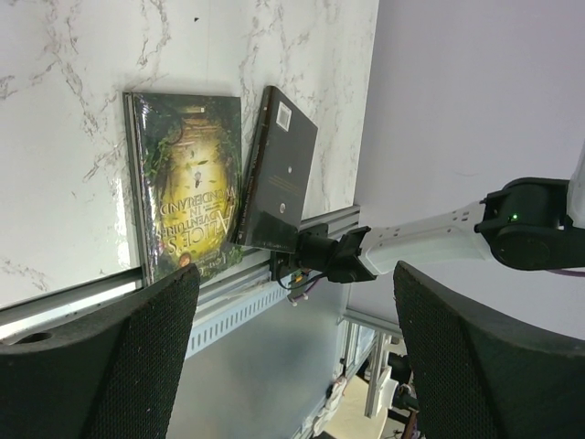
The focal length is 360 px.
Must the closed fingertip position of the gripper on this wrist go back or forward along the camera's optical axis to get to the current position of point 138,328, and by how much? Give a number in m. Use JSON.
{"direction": "back", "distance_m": 0.059}

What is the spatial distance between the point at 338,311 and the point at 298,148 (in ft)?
1.736

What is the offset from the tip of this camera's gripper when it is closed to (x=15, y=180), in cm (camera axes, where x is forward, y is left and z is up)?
(10.8, 20.3, 4.8)

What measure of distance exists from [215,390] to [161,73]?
42.9cm

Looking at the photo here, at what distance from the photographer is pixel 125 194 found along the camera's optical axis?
1.104 feet

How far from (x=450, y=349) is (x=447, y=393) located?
0.040 feet

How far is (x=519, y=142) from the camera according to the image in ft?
2.383

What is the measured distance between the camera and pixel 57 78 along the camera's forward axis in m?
0.267

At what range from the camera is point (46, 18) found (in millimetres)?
254

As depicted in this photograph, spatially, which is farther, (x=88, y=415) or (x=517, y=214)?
(x=517, y=214)

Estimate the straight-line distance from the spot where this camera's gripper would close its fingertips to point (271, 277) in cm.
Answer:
45.4

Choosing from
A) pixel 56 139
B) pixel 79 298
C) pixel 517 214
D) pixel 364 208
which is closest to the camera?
pixel 56 139

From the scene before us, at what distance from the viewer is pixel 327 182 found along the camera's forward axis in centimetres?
72.7

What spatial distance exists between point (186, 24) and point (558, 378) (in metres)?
0.406

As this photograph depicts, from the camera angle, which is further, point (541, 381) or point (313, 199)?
point (313, 199)

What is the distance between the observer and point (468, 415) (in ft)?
0.265

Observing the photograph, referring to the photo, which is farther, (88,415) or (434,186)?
(434,186)

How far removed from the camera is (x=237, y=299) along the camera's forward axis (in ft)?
1.715

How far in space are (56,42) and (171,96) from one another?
0.098 metres

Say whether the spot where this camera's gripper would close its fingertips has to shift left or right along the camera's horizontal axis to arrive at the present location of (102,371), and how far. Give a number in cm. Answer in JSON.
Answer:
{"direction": "left", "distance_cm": 3.9}

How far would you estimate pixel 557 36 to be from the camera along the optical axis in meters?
0.670

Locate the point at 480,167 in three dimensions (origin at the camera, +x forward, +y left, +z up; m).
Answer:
(0.769, -0.394, 0.115)

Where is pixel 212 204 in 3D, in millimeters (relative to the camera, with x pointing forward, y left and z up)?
(420, 100, 19)

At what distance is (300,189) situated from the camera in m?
0.580

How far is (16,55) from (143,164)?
0.116 meters

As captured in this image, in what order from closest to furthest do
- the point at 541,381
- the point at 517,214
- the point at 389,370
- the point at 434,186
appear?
the point at 541,381 < the point at 517,214 < the point at 434,186 < the point at 389,370

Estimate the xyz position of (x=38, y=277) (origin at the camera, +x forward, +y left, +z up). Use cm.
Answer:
(28.4, 20.8, -4.5)
